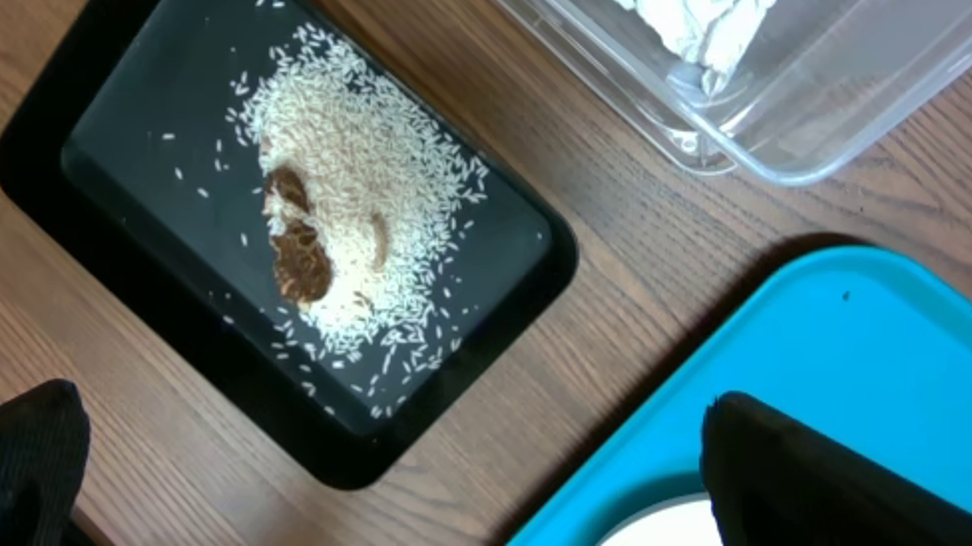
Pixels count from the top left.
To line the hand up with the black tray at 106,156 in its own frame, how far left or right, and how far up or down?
It's 6.7 inches to the left and 2.9 inches down.
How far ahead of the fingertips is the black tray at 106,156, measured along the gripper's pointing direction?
I'd say 10.7 inches.
